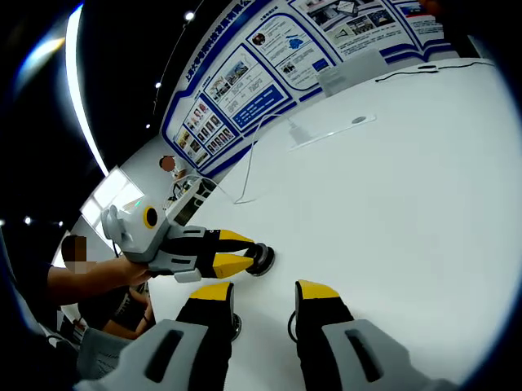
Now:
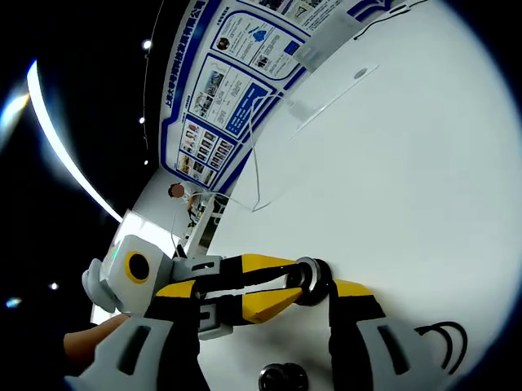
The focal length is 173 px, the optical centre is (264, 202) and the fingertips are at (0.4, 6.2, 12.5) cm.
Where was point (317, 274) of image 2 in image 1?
[265, 254]
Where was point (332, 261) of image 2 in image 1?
[278, 251]
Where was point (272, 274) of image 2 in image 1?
[238, 246]
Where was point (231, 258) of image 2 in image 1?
[213, 230]
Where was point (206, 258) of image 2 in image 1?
[194, 227]
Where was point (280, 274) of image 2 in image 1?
[242, 248]
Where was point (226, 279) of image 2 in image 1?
[206, 242]
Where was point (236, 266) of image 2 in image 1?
[215, 235]
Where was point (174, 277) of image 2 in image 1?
[168, 235]
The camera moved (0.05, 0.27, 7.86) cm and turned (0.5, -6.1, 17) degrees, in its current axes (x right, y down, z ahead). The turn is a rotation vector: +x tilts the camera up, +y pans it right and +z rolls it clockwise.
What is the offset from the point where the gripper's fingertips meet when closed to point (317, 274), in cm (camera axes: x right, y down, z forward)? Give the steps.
Same point in image 1: (265, 254)
Lens distortion: too large to triangulate
Depth by eye ≈ 11.9 cm
Right of the camera ≈ 4.0 cm
Down from the camera ≈ 5.5 cm
From the fingertips = (right, down, depth) − fingertips = (4.0, 5.5, 11.9) − (0.4, 6.2, 12.5) = (3.6, -0.7, -0.6) cm
Would closing now pinch that exact spot? maybe
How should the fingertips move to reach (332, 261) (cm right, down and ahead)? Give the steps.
Same point in image 1: (278, 251)
Lens distortion: too large to triangulate
Depth by eye ≈ 13.4 cm
Right of the camera ≈ 5.8 cm
Down from the camera ≈ 5.1 cm
From the fingertips = (right, down, depth) − fingertips = (5.8, 5.1, 13.4) − (0.4, 6.2, 12.5) = (5.4, -1.1, 0.9) cm
Would closing now pinch that exact spot? no
